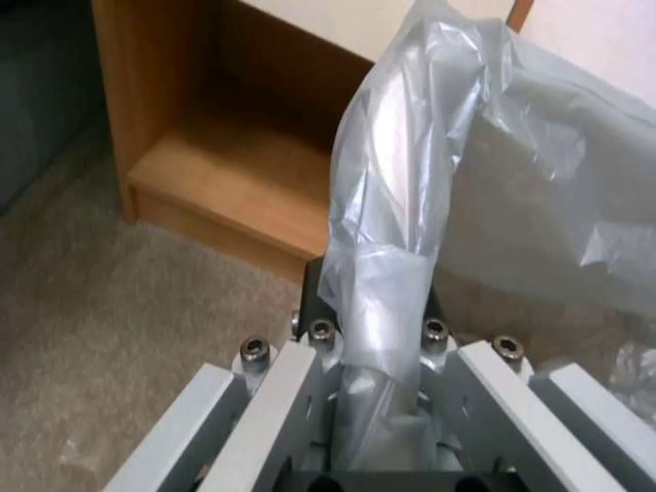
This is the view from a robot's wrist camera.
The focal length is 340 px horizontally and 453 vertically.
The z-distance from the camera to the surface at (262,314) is 0.48 m.
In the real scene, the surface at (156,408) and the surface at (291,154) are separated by 0.34 m, point to point.
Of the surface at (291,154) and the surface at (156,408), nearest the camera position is the surface at (156,408).
